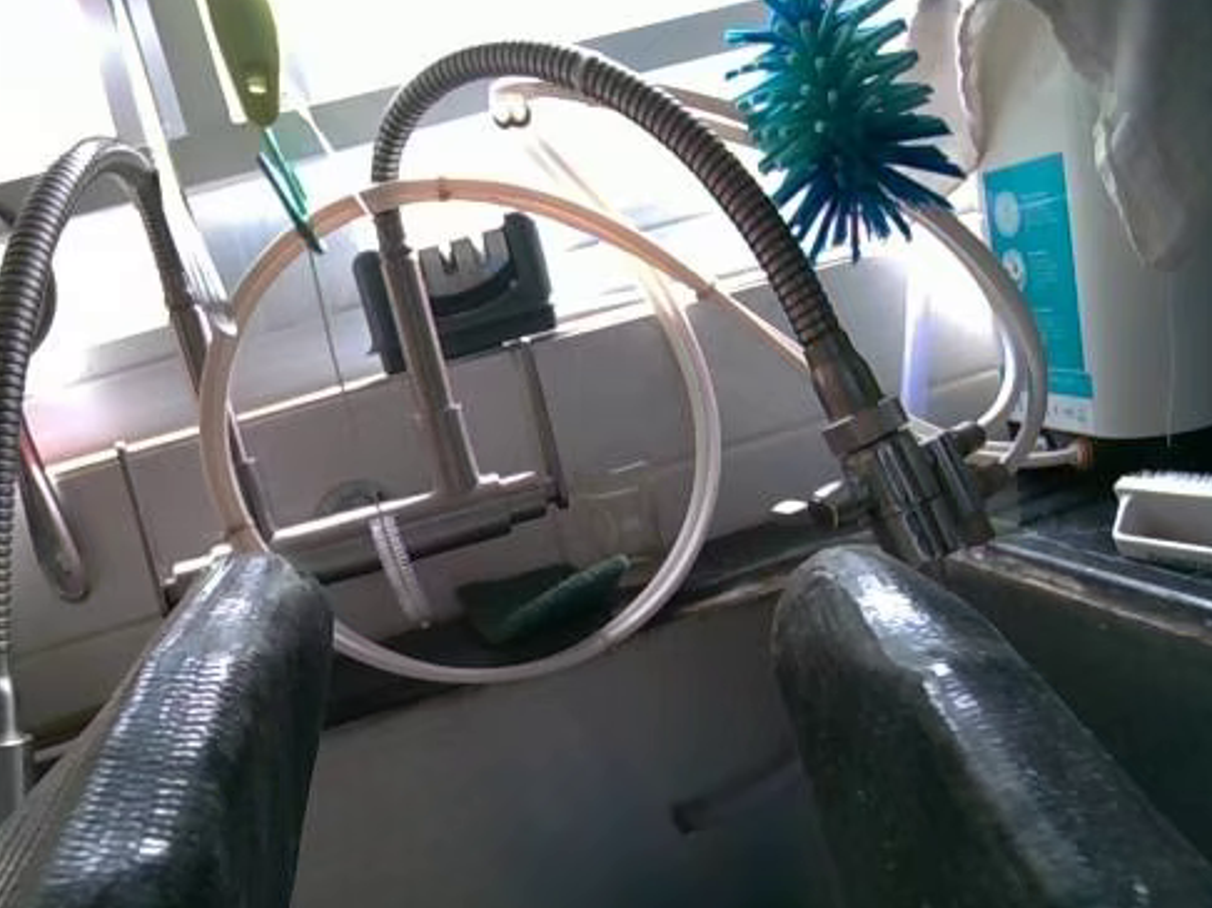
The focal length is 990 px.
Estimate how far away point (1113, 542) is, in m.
0.373
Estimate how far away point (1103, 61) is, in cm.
35.6
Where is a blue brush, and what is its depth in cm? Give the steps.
Pixel: (831, 108)
Edges: (749, 128), (916, 61)
Size in the image = sqrt((916 - 749)^2 + (128 - 61)^2) = 180 px
True size: about 5.4 cm
Depth = focal length * true size / size in the image = 990 * 5.4 / 180 = 29.7 cm
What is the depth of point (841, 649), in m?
0.087
